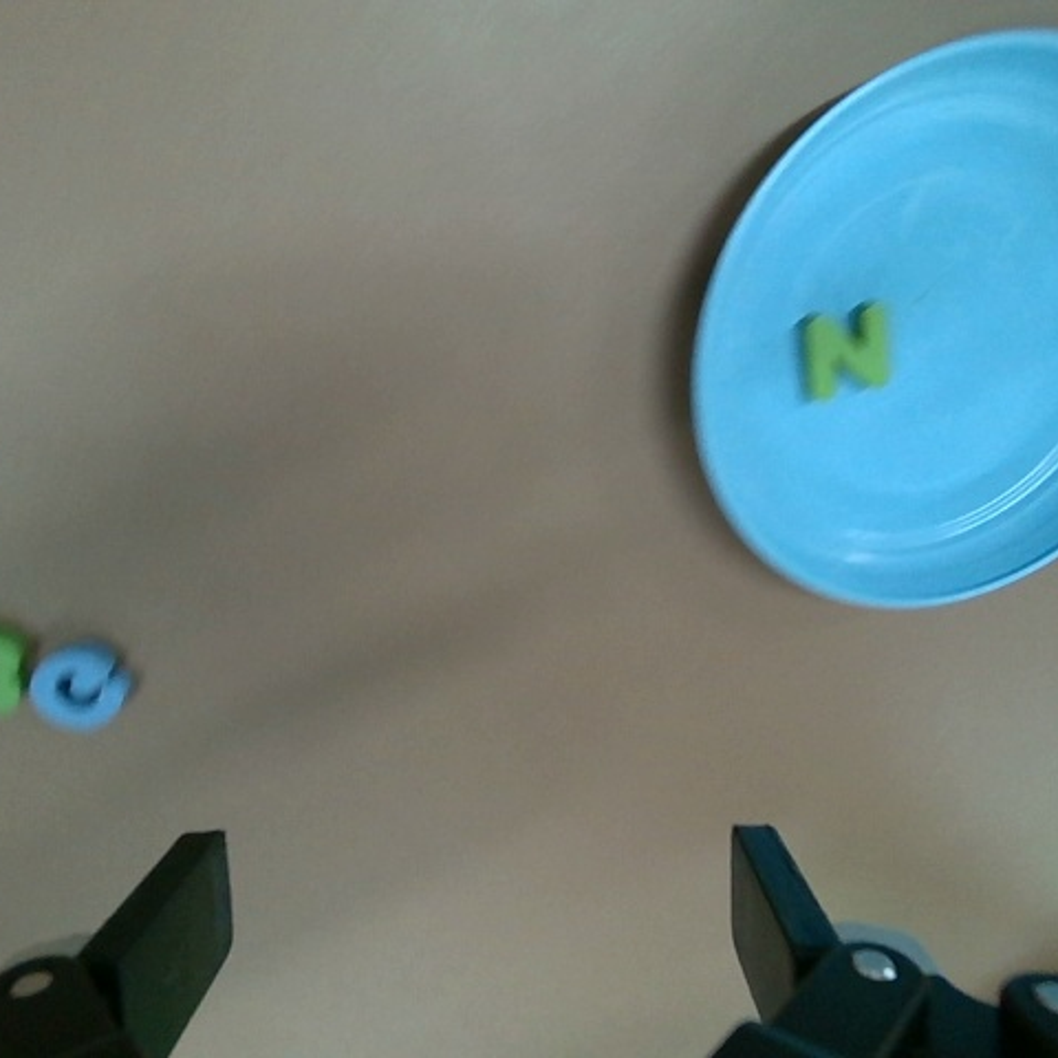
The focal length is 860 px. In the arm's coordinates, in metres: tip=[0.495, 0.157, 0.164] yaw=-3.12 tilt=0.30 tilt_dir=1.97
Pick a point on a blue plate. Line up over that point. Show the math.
Blue plate: pixel (1019, 188)
Spot straight below the gripper: (449, 520)
Error right in the image ~ 0.206 m
Error up in the image ~ 0.114 m
Image right, in the arm's axes = (cos(yaw), sin(yaw)) = (cos(-3.12), sin(-3.12)) = (-1.000, -0.022)
Image up, in the arm's axes = (-sin(yaw), cos(yaw)) = (0.022, -1.000)
Move = error right * image right + error up * image up = 0.206 * (-1.000, -0.022) + 0.114 * (0.022, -1.000) = (-0.203, -0.119) m
Goal = tip + move = (0.495, 0.157) + (-0.203, -0.119) = (0.292, 0.038) m
Length of the move = sqrt((-0.203)**2 + (-0.119)**2) = 0.235 m
Lined up to begin with (within 0.02 m)? 0.235 >= 0.02, so no
